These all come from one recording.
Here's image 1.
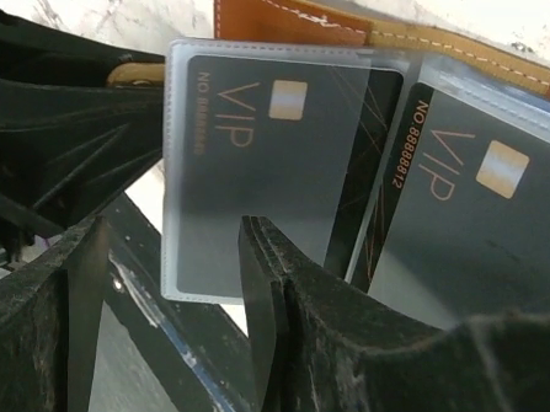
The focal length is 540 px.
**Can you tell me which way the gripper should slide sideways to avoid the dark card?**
left

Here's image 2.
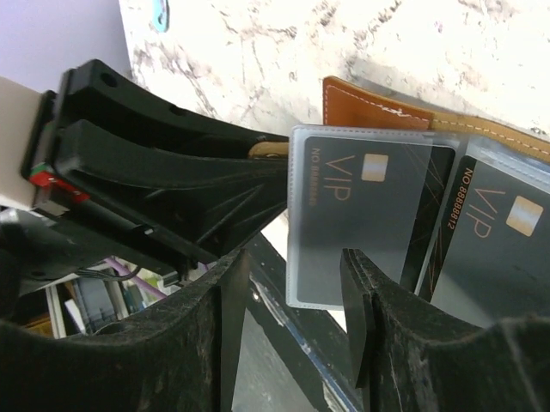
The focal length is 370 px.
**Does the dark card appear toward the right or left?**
right

